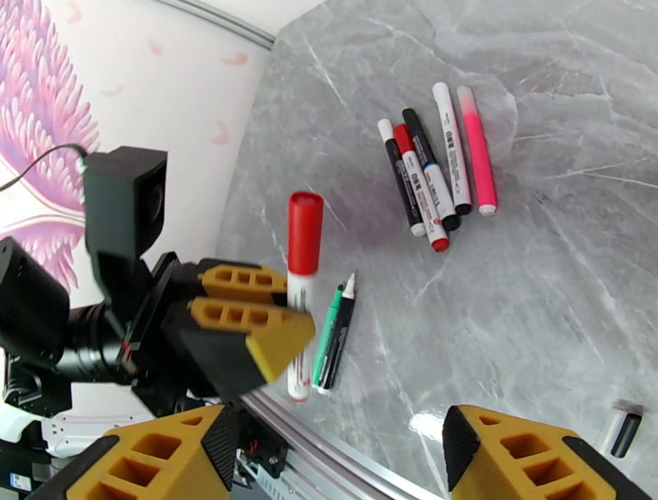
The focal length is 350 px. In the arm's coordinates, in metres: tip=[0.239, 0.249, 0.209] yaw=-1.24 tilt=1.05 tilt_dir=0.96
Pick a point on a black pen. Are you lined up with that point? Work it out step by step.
Black pen: pixel (333, 338)
Where the gripper would land if lowered straight down: (531, 367)
Gap right in the image ≈ -0.206 m
Gap up in the image ≈ 0.039 m
Image right, in the arm's axes = (cos(yaw), sin(yaw)) = (cos(-1.24), sin(-1.24)) = (0.325, -0.946)
Image up, in the arm's axes = (-sin(yaw), cos(yaw)) = (0.946, 0.325)
Move = gap right * image right + gap up * image up = -0.206 * (0.325, -0.946) + 0.039 * (0.946, 0.325) = (-0.030, 0.208) m
Target = tip + move = (0.239, 0.249) + (-0.030, 0.208) = (0.209, 0.457) m
Length of the move = sqrt((-0.030)^2 + 0.208^2) = 0.210 m
Lined up (within 0.02 m)? 0.210 >= 0.02, so no
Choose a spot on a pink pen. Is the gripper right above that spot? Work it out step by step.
Pink pen: pixel (479, 153)
Where the gripper would land if lowered straight down: (531, 367)
Gap right in the image ≈ -0.017 m
Gap up in the image ≈ 0.182 m
Image right, in the arm's axes = (cos(yaw), sin(yaw)) = (cos(-1.24), sin(-1.24)) = (0.325, -0.946)
Image up, in the arm's axes = (-sin(yaw), cos(yaw)) = (0.946, 0.325)
Move = gap right * image right + gap up * image up = -0.017 * (0.325, -0.946) + 0.182 * (0.946, 0.325) = (0.167, 0.075) m
Target = tip + move = (0.239, 0.249) + (0.167, 0.075) = (0.406, 0.324) m
Length of the move = sqrt(0.167^2 + 0.075^2) = 0.183 m
Lined up (within 0.02 m)? 0.183 >= 0.02, so no
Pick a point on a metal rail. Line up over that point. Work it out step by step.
Metal rail: pixel (345, 456)
Where the gripper would land if lowered straight down: (531, 367)
Gap right in the image ≈ -0.207 m
Gap up in the image ≈ -0.098 m
Image right, in the arm's axes = (cos(yaw), sin(yaw)) = (cos(-1.24), sin(-1.24)) = (0.325, -0.946)
Image up, in the arm's axes = (-sin(yaw), cos(yaw)) = (0.946, 0.325)
Move = gap right * image right + gap up * image up = -0.207 * (0.325, -0.946) + (-0.098) * (0.946, 0.325) = (-0.160, 0.164) m
Target = tip + move = (0.239, 0.249) + (-0.160, 0.164) = (0.079, 0.413) m
Length of the move = sqrt((-0.160)^2 + 0.164^2) = 0.229 m
Already lined up (within 0.02 m)? 0.229 >= 0.02, so no
